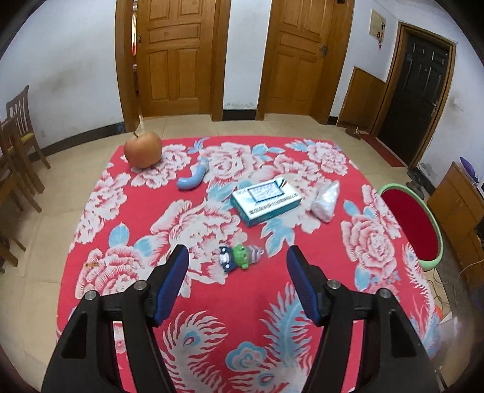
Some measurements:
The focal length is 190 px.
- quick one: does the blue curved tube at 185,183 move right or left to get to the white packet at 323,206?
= right
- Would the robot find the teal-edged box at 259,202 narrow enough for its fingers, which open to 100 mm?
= Yes
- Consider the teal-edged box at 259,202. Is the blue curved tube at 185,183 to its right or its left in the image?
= left
